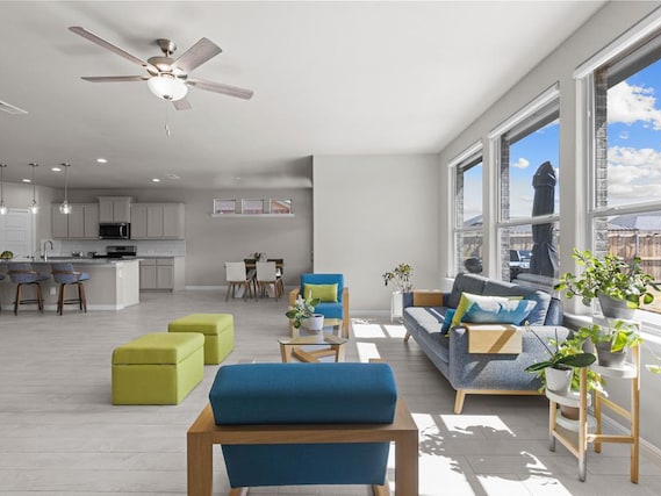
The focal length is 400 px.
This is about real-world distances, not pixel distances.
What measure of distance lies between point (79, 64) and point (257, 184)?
22.4ft

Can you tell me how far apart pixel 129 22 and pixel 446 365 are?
337 cm

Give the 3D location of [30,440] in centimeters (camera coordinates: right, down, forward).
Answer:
(-183, 118, 246)

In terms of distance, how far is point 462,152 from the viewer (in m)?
5.67

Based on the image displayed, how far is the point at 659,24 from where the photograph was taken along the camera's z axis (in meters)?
2.33

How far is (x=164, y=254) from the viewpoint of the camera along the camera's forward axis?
1095cm

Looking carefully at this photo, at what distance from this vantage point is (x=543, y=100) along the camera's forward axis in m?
3.57

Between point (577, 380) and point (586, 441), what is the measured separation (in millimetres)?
320

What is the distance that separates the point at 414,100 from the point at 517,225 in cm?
175

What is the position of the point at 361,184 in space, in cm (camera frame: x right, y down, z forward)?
(53, -109, 684)

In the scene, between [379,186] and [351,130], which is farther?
[379,186]

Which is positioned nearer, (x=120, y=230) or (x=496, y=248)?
(x=496, y=248)

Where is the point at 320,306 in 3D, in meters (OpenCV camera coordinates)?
(-0.13, 0.74, 5.11)

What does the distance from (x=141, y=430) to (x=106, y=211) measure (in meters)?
9.55

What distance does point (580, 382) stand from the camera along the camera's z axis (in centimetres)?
211

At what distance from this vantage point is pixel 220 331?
13.3 feet

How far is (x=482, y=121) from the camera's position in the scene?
496 centimetres

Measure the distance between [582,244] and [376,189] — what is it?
4.06 m

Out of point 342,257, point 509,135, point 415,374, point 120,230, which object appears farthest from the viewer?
point 120,230

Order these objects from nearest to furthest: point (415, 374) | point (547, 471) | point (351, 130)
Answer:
point (547, 471) < point (415, 374) < point (351, 130)

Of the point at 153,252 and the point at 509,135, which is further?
the point at 153,252

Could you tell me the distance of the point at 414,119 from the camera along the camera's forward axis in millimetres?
5004

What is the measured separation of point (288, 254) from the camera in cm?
1113
